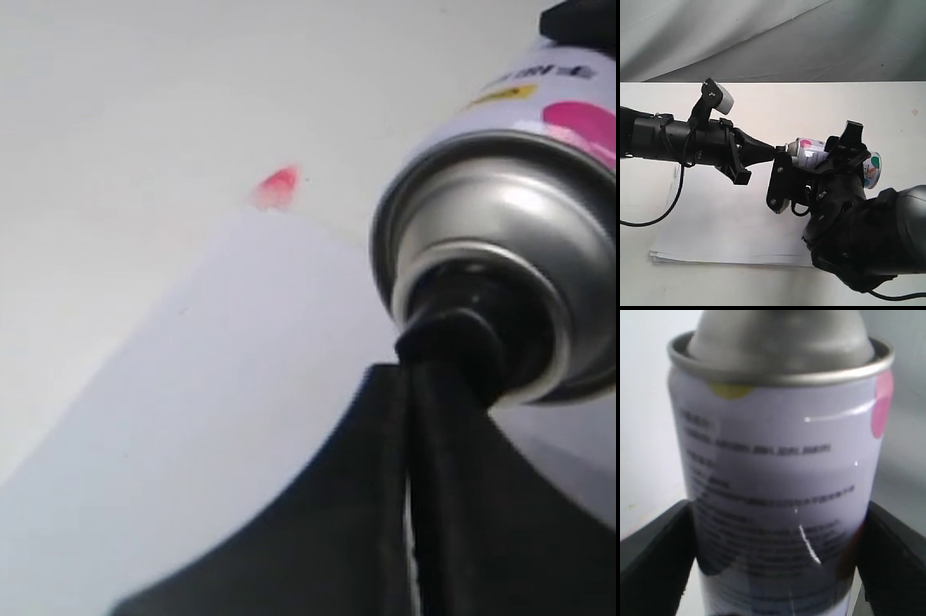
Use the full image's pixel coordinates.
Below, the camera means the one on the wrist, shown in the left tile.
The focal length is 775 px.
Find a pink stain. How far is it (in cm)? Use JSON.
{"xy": [277, 184], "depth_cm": 30.4}
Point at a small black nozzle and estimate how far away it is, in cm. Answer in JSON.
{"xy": [474, 322], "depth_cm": 11.8}
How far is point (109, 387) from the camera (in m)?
0.227
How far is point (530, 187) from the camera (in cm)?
12.9
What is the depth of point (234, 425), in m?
0.226
